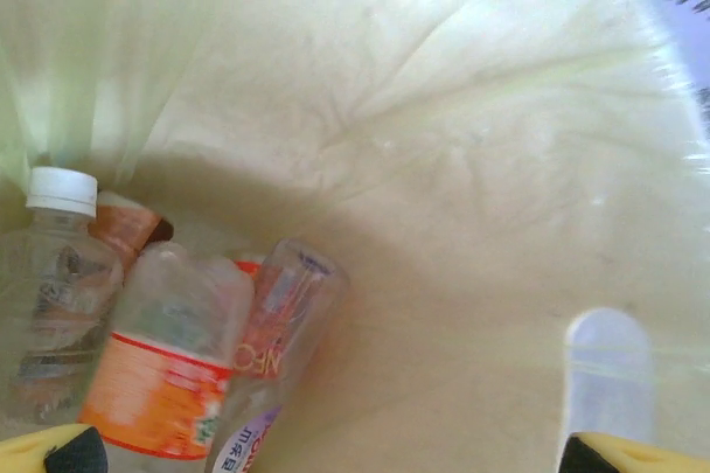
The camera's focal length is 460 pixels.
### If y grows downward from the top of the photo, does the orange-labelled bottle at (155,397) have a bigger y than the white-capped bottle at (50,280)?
Yes.

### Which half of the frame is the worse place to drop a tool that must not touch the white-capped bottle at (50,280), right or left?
Left.

